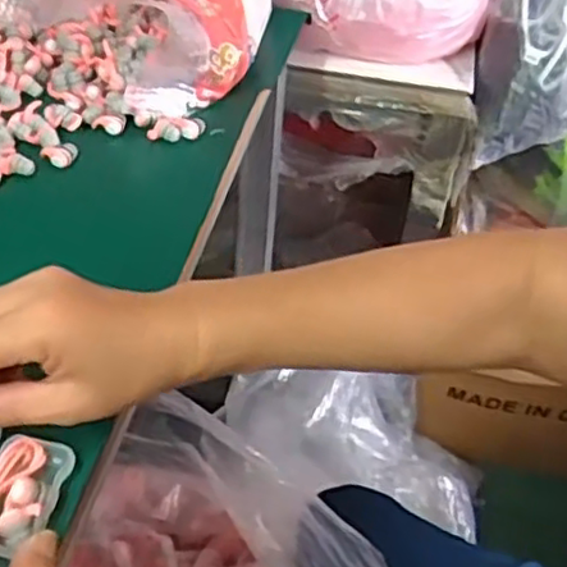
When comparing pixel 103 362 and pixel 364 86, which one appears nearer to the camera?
pixel 103 362

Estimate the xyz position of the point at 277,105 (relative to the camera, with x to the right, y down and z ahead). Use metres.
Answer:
(-0.007, -0.196, 0.842)

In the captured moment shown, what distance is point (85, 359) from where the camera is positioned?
33.9cm

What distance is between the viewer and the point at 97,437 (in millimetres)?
385

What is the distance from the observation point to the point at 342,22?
74.8cm

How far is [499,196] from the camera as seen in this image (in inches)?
37.87

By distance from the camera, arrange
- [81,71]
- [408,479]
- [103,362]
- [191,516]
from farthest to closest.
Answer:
[408,479] > [191,516] > [81,71] > [103,362]

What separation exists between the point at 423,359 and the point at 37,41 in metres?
0.42

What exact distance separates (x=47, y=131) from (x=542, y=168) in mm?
597

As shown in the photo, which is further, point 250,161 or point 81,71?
point 250,161

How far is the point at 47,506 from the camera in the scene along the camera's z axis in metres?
0.36

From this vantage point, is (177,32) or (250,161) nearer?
(177,32)

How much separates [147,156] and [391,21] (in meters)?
0.32

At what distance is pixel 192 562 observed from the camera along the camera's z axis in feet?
2.36

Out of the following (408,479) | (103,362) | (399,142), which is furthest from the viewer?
(408,479)

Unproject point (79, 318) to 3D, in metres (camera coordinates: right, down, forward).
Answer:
(-0.088, 0.014, 0.337)

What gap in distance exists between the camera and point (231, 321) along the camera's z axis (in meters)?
0.38

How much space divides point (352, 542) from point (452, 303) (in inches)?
8.68

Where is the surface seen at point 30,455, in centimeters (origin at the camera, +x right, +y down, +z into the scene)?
(-12.1, 8.0, 37.7)

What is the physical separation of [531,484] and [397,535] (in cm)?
68.8

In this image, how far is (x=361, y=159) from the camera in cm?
88.8

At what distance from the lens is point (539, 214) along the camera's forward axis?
3.196ft

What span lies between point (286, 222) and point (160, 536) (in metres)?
0.78
